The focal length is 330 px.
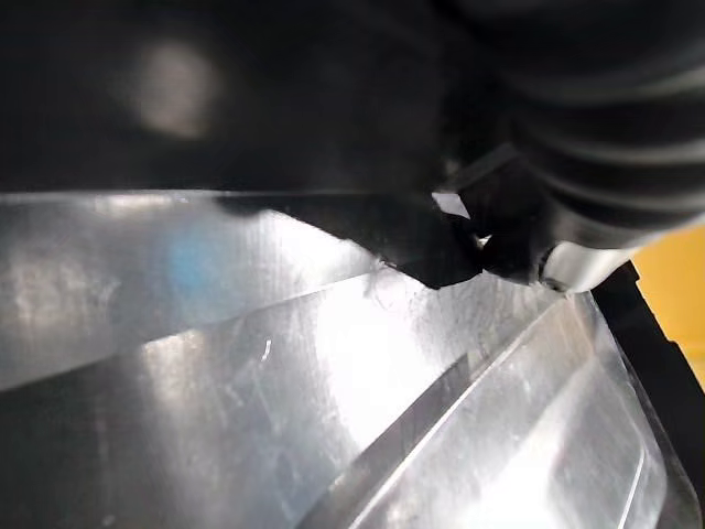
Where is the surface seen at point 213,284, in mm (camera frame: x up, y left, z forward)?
(-2, 28, 62)

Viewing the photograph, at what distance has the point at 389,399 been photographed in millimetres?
80

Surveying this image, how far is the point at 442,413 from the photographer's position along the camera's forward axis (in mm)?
93

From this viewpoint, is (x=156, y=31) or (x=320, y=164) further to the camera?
(x=320, y=164)

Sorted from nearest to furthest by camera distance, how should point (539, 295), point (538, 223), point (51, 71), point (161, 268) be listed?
point (51, 71), point (161, 268), point (538, 223), point (539, 295)

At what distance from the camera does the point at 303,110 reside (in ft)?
0.177

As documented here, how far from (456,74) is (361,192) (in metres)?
0.040

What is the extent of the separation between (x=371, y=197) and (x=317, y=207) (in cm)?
2.4

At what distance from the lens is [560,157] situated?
0.207 feet

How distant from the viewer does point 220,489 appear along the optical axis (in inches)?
2.12

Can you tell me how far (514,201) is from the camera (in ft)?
0.369

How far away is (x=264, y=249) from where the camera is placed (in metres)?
0.071

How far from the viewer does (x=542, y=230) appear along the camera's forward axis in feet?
0.342

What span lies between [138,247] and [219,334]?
0.020m

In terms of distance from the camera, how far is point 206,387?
0.187 feet

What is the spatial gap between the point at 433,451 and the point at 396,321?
0.036 m

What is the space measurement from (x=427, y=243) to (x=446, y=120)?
0.035 meters

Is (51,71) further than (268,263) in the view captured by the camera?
No

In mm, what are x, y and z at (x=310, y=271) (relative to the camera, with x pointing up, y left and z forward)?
(1, 12, 76)

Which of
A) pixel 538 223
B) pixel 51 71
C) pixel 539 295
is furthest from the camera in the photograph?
pixel 539 295

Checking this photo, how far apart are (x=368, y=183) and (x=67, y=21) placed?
76mm

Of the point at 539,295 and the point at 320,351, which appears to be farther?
the point at 539,295

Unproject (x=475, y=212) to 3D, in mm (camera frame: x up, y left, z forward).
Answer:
(22, -39, 118)
